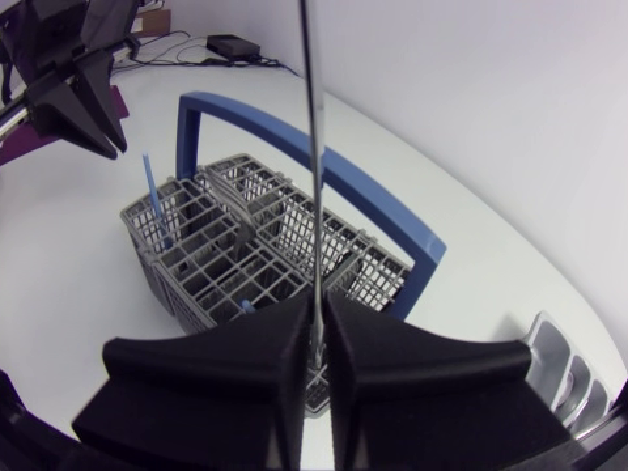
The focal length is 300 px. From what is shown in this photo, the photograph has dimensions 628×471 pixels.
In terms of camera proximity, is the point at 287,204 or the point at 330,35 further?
the point at 330,35

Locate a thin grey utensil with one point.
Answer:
(317,196)

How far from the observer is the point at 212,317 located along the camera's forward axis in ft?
0.590

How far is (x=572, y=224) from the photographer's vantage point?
0.453m

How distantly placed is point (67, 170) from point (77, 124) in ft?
1.161

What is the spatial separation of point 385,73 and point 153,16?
6.237 feet

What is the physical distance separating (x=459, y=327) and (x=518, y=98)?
46.8 centimetres

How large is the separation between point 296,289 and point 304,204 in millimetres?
96

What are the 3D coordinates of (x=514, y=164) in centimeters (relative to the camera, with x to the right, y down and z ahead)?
(42.8, -14.8, 51.7)

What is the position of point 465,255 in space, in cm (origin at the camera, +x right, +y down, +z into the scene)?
(25.2, 3.6, 45.2)

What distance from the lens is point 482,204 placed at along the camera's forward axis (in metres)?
0.579

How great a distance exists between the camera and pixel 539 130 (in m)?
0.445

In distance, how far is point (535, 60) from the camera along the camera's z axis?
38.4cm

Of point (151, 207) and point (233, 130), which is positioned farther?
point (233, 130)

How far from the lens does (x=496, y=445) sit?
29 millimetres

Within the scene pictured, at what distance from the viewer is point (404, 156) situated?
25.05 inches

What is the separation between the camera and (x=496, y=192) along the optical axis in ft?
1.893

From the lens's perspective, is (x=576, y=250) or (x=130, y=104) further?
(x=130, y=104)
